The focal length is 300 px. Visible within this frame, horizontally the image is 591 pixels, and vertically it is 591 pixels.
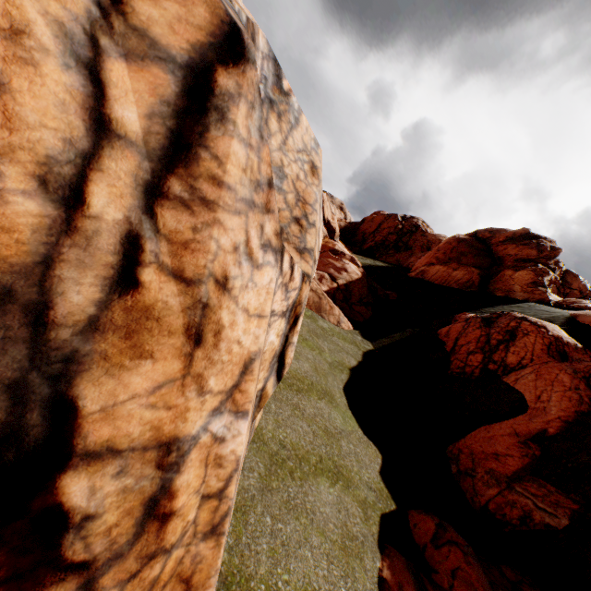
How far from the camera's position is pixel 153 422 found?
3.38m

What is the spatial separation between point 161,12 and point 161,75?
58 centimetres

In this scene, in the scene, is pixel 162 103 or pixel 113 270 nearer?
pixel 113 270

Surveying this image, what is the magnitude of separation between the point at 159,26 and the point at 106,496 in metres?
4.89

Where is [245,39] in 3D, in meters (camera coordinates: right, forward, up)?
(-0.59, 3.49, 3.03)

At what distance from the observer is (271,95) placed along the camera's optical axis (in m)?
6.19

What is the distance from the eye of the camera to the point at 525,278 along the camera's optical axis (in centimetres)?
2397

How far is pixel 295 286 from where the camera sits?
5848 mm

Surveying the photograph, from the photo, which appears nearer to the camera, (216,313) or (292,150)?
(216,313)

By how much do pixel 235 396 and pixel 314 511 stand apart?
4.16 m

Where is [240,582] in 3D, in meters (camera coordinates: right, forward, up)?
(-0.89, 4.77, -4.62)

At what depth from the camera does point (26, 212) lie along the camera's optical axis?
2.31 m

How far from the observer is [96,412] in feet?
9.65

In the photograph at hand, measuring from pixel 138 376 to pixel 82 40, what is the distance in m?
3.12

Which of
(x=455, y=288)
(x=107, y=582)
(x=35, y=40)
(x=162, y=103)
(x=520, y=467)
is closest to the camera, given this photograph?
(x=35, y=40)

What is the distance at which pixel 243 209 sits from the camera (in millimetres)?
3910

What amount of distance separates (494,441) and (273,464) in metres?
9.00

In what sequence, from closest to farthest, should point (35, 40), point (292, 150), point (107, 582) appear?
point (35, 40)
point (107, 582)
point (292, 150)

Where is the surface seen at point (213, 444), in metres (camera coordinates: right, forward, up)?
(-1.18, 4.28, -2.16)

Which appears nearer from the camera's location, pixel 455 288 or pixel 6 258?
pixel 6 258

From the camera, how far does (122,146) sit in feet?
9.27

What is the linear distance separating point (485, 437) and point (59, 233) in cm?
1412

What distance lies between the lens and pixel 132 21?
2.82 m
